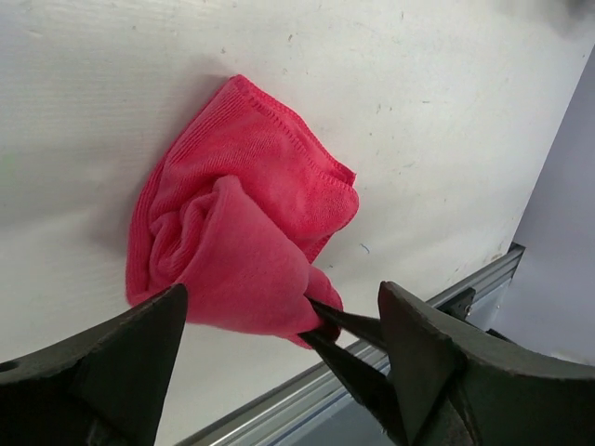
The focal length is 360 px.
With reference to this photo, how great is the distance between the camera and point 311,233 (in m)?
0.25

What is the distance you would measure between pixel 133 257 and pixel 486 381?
17.2 cm

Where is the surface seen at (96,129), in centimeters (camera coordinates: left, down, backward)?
(9.6, -4.5, -16.6)

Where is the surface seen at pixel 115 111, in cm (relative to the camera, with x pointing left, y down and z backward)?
(8.8, -5.4, -16.8)

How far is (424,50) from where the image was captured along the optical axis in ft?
0.95

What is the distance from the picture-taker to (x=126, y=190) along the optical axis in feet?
0.61

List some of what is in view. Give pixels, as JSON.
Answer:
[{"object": "pink towel", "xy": [251, 195]}]

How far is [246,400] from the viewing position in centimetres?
33.6

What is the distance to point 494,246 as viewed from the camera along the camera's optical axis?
61.7 cm

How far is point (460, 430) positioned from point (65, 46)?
7.47 inches

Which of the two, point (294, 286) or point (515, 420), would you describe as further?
point (294, 286)

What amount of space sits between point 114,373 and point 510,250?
76.7 cm

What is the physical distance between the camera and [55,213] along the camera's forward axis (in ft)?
0.56

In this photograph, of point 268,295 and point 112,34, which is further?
point 268,295

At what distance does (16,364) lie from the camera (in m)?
0.07

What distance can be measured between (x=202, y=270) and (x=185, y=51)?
0.354 ft

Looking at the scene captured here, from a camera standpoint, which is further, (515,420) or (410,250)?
(410,250)

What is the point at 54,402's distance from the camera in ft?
0.22
